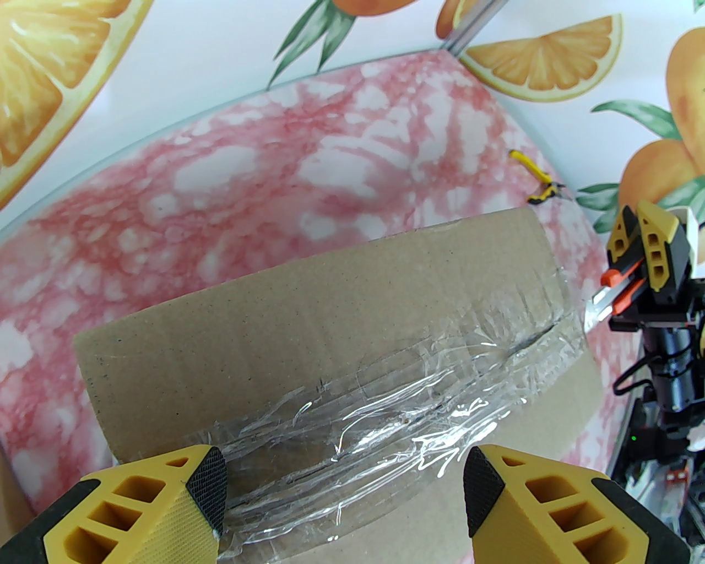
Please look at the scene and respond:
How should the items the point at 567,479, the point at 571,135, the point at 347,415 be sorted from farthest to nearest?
the point at 571,135 → the point at 347,415 → the point at 567,479

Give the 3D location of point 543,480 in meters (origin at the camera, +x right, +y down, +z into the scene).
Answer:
(0.046, 0.046, 0.067)

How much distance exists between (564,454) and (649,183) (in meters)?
0.627

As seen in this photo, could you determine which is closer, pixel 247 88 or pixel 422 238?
pixel 422 238

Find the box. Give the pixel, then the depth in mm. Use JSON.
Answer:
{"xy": [330, 308], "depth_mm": 128}

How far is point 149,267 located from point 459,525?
261mm

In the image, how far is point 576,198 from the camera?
621mm

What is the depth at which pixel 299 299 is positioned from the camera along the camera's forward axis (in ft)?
0.409

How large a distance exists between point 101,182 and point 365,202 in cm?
25.1

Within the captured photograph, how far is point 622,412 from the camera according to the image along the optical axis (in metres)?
0.463

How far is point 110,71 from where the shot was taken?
19.9 cm

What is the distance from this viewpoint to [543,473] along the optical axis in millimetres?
68

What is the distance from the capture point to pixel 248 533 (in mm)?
93

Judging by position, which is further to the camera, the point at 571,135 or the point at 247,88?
the point at 571,135

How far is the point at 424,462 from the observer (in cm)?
12.3

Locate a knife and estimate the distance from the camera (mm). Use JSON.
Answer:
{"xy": [609, 297], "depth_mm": 193}

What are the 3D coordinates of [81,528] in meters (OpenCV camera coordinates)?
(-0.051, 0.047, 0.044)

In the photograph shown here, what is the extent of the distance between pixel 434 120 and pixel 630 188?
16.84 inches

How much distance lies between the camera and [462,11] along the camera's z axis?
1.616 feet
